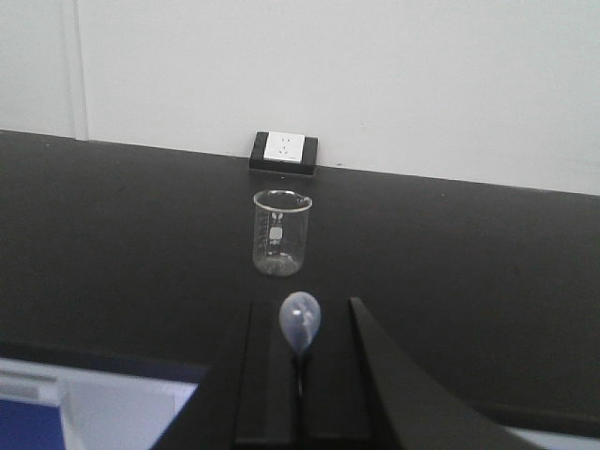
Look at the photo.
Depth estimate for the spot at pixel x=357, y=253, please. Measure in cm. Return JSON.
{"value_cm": 66.8}
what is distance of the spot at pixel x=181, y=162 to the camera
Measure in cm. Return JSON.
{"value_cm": 102.5}
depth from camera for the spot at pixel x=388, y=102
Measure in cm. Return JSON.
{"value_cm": 103.2}
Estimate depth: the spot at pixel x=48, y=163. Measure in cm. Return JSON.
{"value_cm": 94.1}
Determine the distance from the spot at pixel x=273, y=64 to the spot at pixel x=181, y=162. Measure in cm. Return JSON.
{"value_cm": 29.8}
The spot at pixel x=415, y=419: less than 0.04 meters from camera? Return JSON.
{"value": false}
